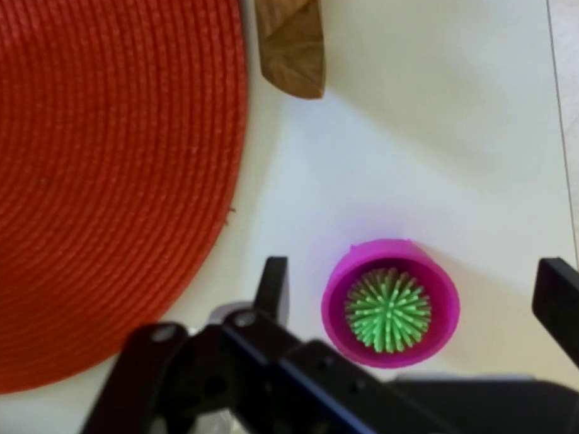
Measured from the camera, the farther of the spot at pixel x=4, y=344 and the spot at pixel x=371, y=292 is the spot at pixel x=4, y=344.
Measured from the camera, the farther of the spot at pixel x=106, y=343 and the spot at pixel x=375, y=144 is the spot at pixel x=106, y=343.
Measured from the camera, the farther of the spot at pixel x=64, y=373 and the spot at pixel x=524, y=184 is the spot at pixel x=64, y=373.
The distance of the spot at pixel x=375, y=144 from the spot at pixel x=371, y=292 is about 69 millimetres.
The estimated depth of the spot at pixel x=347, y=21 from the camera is 197 millimetres.
